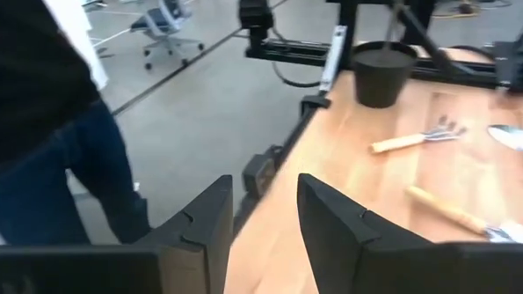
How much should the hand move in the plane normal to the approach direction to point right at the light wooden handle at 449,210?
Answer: right by 25.8 cm; down by 15.8 cm
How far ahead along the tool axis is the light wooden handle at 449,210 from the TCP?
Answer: approximately 20.9 cm
